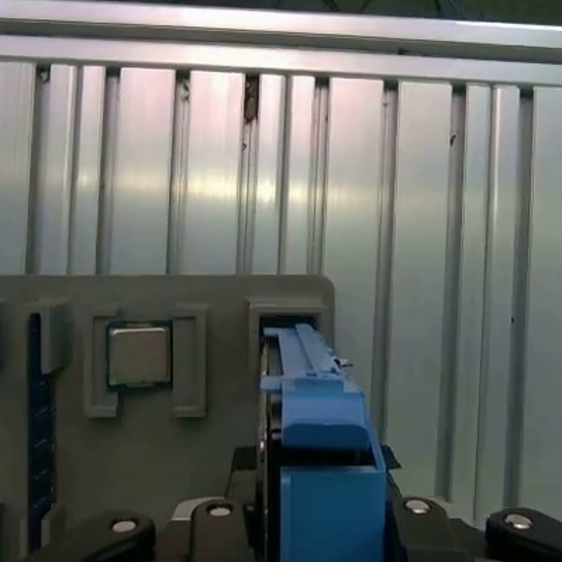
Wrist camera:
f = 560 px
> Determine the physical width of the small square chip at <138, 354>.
It measures about 32 mm.
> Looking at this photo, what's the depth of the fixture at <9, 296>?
Approximately 307 mm.
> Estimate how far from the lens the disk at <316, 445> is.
Roughly 114 mm from the viewpoint.
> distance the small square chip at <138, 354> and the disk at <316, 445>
approx 203 mm
